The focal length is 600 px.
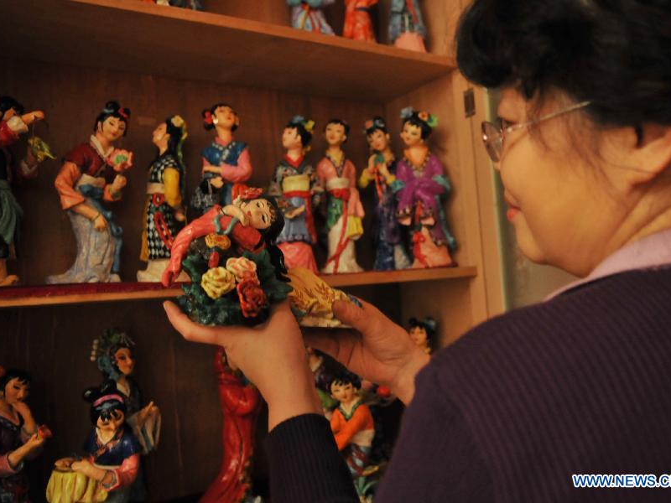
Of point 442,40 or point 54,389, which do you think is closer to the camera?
point 54,389

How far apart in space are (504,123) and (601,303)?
23 cm

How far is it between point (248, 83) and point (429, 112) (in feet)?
1.54

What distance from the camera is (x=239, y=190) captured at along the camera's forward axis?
1299mm

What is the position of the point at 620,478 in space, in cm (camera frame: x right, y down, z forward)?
(16, 13, 34)

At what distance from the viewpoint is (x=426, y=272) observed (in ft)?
4.51

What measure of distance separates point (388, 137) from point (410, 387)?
882mm

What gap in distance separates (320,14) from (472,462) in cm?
137

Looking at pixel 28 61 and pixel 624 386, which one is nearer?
pixel 624 386

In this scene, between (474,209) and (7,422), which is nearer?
(7,422)

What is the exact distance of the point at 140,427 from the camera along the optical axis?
118 centimetres

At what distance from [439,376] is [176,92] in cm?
123

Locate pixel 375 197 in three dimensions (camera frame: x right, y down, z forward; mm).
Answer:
(106, -145, 1612)

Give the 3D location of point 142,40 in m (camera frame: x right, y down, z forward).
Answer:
(-0.38, -0.42, 1.19)

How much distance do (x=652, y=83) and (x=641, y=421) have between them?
0.22m

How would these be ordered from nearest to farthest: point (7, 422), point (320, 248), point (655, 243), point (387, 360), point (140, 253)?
point (655, 243) → point (387, 360) → point (7, 422) → point (140, 253) → point (320, 248)

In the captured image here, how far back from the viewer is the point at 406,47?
1.54 metres

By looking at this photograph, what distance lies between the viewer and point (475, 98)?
56.7 inches

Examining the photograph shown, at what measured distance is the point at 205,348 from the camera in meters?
1.41

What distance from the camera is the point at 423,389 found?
1.20ft

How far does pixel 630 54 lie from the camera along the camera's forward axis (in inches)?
15.5

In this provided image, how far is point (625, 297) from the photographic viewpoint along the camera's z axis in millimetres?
369

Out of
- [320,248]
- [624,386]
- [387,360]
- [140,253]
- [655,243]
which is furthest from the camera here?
[320,248]
